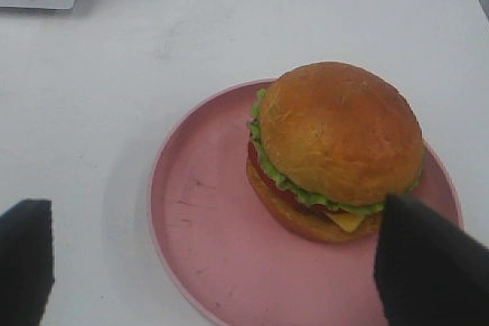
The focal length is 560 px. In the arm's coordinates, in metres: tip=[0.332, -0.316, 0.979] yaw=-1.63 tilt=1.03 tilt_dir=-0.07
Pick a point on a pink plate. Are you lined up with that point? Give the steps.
Pink plate: at (216, 239)
Spot straight below the gripper: below the image
Error right in the image: about 0.015 m
Error up in the image: about 0.105 m
Image right, in the arm's axes = (cos(yaw), sin(yaw)) = (cos(-1.63), sin(-1.63)) = (-0.059, -0.998)
Image up, in the arm's axes = (-sin(yaw), cos(yaw)) = (0.998, -0.059)
Move = error right * image right + error up * image up = 0.015 * (-0.059, -0.998) + 0.105 * (0.998, -0.059) = (0.104, -0.021) m
Target = tip + move = (0.332, -0.316) + (0.104, -0.021) = (0.436, -0.337) m
Length of the move = sqrt(0.104^2 + (-0.021)^2) = 0.106 m
Lined up (within 0.02 m)? 0.106 >= 0.02, so no
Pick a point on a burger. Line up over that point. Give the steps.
Burger: at (336, 147)
Spot straight below the gripper: below the image
Error right in the image: about 0.078 m
Error up in the image: about 0.122 m
Image right, in the arm's axes = (cos(yaw), sin(yaw)) = (cos(-1.63), sin(-1.63)) = (-0.059, -0.998)
Image up, in the arm's axes = (-sin(yaw), cos(yaw)) = (0.998, -0.059)
Move = error right * image right + error up * image up = 0.078 * (-0.059, -0.998) + 0.122 * (0.998, -0.059) = (0.117, -0.085) m
Target = tip + move = (0.332, -0.316) + (0.117, -0.085) = (0.449, -0.401) m
Length of the move = sqrt(0.117^2 + (-0.085)^2) = 0.145 m
Lined up to begin with (within 0.02 m)? 0.145 >= 0.02, so no
